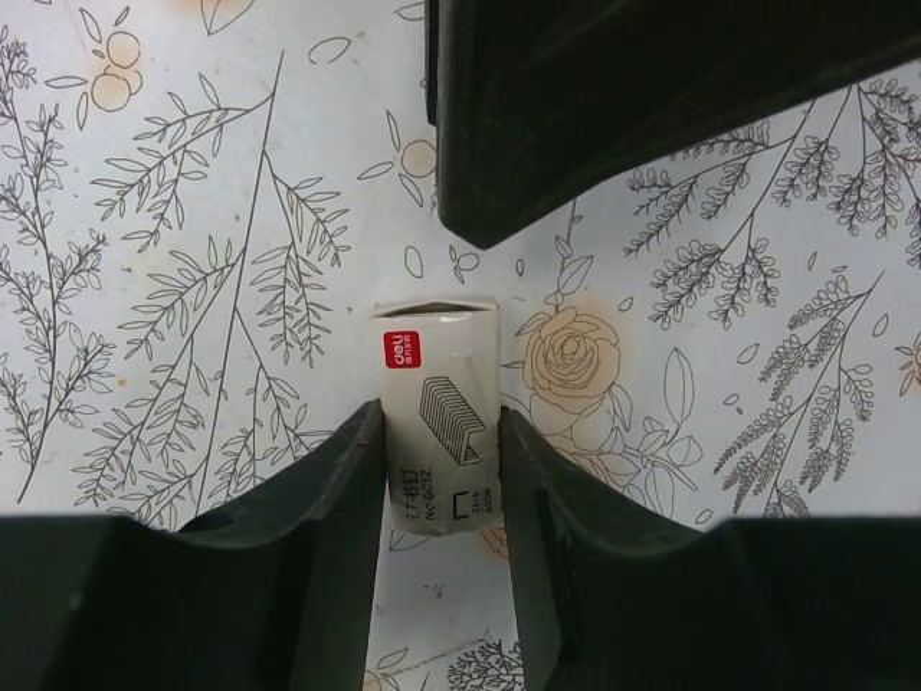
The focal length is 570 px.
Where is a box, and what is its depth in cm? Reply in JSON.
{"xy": [436, 346], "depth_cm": 12.9}
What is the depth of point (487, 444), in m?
0.134
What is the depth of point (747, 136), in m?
0.142
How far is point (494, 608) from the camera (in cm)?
16.2
